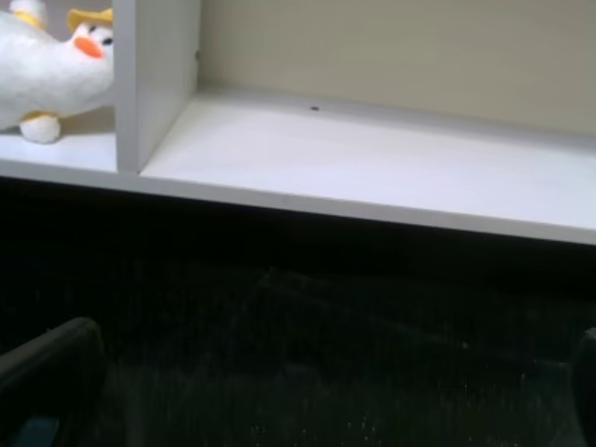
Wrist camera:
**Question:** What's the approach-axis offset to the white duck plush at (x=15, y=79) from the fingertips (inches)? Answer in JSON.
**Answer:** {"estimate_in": 8}

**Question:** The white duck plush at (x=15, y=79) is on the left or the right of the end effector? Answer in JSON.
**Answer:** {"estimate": "left"}

